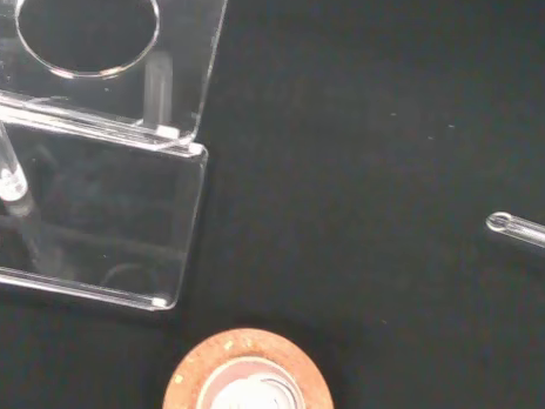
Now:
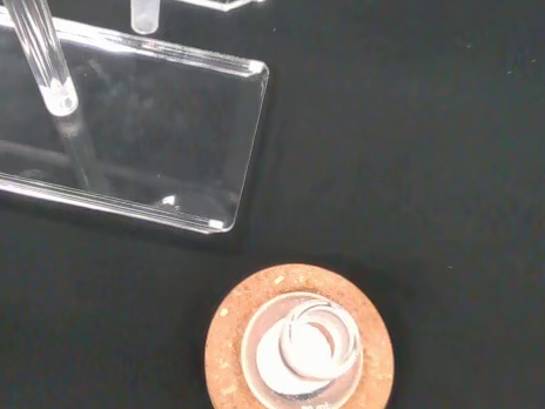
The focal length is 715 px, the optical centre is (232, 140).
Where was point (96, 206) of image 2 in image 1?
[46, 287]
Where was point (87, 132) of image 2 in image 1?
[37, 212]
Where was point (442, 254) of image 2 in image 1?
[375, 310]
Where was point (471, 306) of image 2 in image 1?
[404, 357]
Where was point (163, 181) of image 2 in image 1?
[113, 257]
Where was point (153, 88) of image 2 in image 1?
[99, 168]
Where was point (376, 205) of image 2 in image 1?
[313, 267]
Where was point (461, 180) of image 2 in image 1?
[387, 239]
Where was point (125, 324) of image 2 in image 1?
[81, 400]
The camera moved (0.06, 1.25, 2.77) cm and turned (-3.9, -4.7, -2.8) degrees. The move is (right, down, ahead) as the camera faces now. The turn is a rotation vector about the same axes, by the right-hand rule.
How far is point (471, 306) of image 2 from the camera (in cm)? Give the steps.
Same point in image 1: (404, 357)
Lens distortion: small
With the camera's turn undone = (404, 357) rotated by (3.9, 4.7, 2.8) degrees = (454, 319)
Parallax in x = 454 - 471 = -17 px
Pixels from centre = 454 - 232 = 222 px
Depth = (focal length * move right - pixels from centre * move ahead) / parallax = (715 * 0.06 - 222 * 2.77) / (-17) = (42.9 - 614.94) / (-17) = -572.04 / (-17) = 33.6 cm
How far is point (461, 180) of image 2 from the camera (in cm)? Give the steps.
Same point in image 1: (387, 239)
Lens distortion: small
With the camera's turn undone = (387, 239) rotated by (3.9, 4.7, 2.8) degrees = (444, 200)
Parallax in y = 200 - 180 = 20 px
Pixels from centre = 200 - 140 = 60 px
Depth = (focal length * move down - pixels from centre * move ahead) / parallax = (715 * 1.25 - 60 * 2.77) / 20 = (893.75 - 166.2) / 20 = 727.55 / 20 = 36.4 cm
